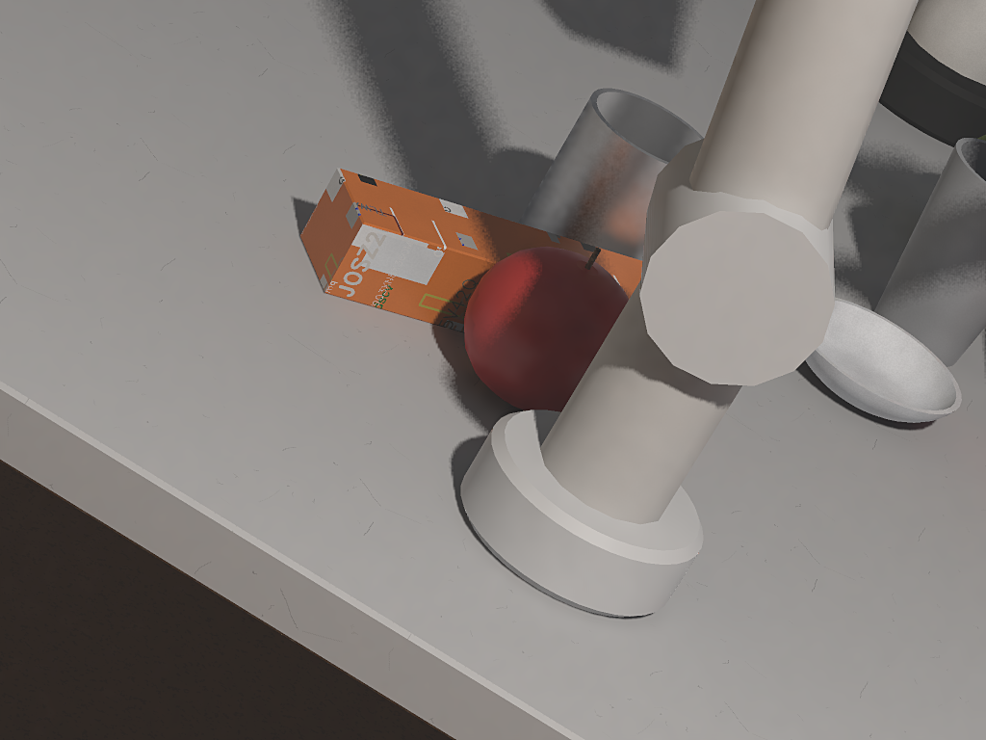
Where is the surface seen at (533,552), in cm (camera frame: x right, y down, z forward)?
(1.6, 7.2, 145.1)

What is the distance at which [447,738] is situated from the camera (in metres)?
2.564

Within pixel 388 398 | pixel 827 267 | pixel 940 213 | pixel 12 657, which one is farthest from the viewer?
pixel 12 657

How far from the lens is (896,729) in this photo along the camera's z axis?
4.948 ft

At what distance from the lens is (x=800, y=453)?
1.687 meters

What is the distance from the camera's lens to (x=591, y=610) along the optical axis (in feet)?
4.794

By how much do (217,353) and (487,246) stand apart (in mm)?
168

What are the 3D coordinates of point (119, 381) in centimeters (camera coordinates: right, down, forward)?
(-14.6, 0.4, 143.4)

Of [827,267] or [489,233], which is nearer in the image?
[827,267]

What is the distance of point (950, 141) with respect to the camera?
2.137 m

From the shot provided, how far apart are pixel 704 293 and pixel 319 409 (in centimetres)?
18.4

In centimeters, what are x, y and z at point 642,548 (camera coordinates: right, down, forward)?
(5.9, 7.1, 145.2)

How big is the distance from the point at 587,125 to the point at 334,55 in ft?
0.602

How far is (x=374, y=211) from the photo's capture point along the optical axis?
158.3cm

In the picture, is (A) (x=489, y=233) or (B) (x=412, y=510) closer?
(B) (x=412, y=510)

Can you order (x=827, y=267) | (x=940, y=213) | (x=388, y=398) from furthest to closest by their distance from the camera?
(x=940, y=213) → (x=388, y=398) → (x=827, y=267)

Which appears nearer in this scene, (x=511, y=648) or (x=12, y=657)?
(x=511, y=648)

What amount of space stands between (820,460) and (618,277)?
13.2 cm

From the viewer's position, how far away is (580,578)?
145.1cm

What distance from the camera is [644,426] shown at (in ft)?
4.732

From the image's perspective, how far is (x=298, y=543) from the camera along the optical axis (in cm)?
139.7

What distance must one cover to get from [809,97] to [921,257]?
468 mm

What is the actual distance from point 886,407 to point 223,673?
865 millimetres
